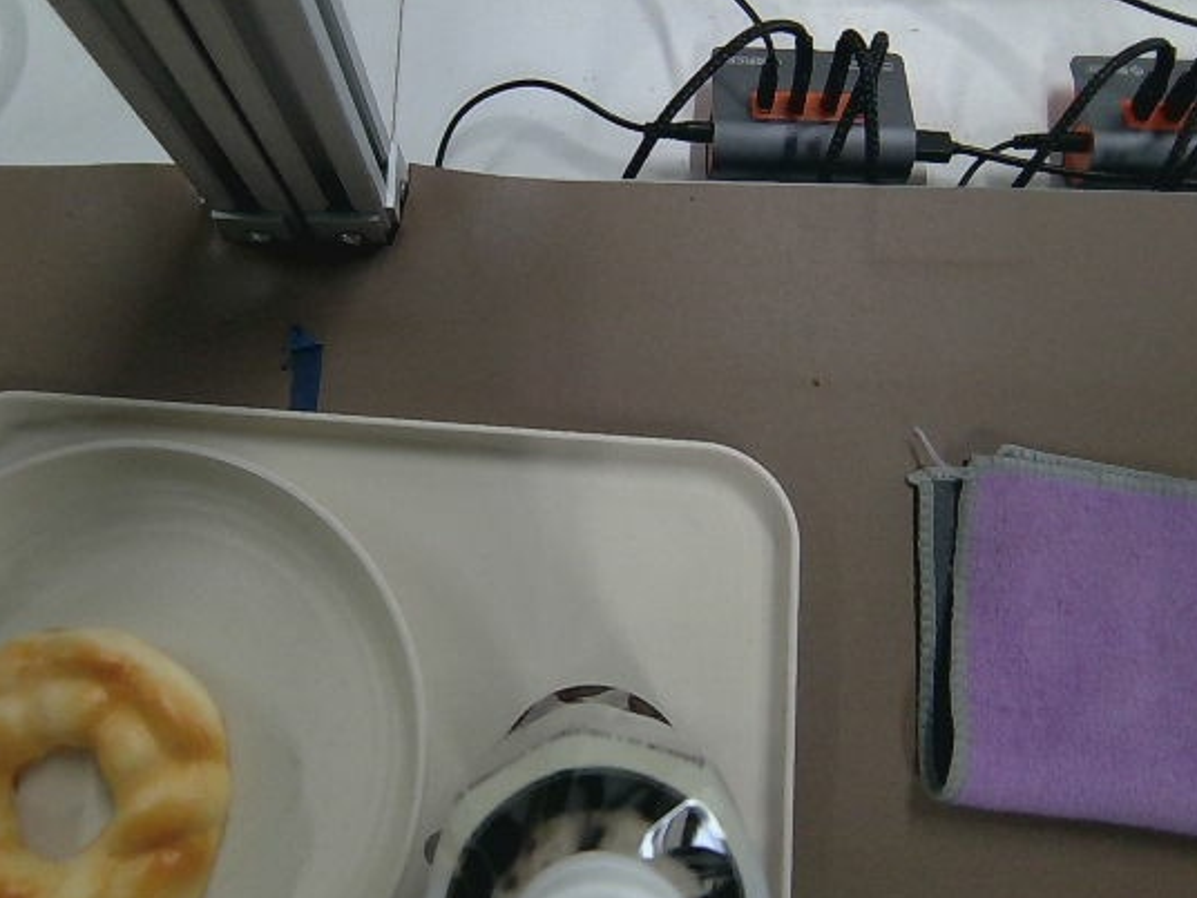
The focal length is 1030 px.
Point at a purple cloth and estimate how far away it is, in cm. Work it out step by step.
Pixel: (1104, 648)
Edges: (1094, 463), (1094, 820)
Size in pixels = 820 - 463 = 357 px
True size ≈ 11.7 cm
Depth = focal length * true size / size in pixels = 1030 * 11.7 / 357 = 33.8 cm
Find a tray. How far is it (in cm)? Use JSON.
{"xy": [588, 537], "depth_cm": 36.1}
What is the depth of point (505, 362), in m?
0.38
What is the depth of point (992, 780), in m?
0.32
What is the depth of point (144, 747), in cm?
31.4
